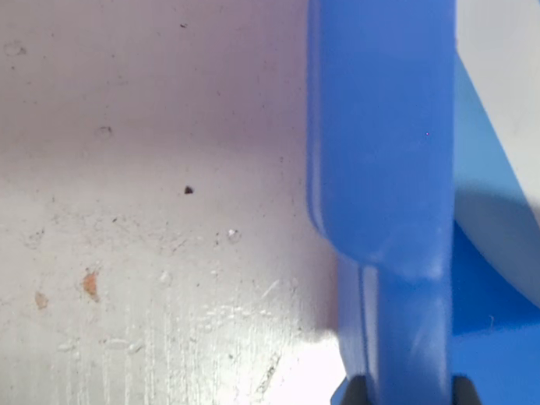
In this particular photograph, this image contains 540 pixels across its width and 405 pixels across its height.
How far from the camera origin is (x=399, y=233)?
2.94 inches

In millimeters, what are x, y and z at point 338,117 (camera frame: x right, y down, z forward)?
(10, -11, 72)

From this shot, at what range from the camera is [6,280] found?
0.555 feet

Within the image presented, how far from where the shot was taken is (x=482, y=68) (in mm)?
139

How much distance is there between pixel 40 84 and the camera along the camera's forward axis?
0.16m

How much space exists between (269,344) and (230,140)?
2.46 inches

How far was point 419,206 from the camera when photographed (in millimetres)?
74

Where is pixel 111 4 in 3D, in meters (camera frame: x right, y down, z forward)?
(-0.042, -0.052, 0.155)

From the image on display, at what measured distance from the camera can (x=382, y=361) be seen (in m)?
0.08

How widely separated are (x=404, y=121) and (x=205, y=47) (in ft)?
0.33

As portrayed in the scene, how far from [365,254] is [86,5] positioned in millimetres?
116

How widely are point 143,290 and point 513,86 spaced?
0.399 ft

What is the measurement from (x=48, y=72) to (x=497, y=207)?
131 millimetres

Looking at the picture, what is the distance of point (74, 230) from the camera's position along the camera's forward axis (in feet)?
0.55

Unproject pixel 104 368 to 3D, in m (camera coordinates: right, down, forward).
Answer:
(-0.044, 0.042, 0.177)

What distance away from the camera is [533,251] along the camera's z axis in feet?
0.49

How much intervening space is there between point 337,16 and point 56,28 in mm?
110

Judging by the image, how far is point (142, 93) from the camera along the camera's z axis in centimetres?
16.1
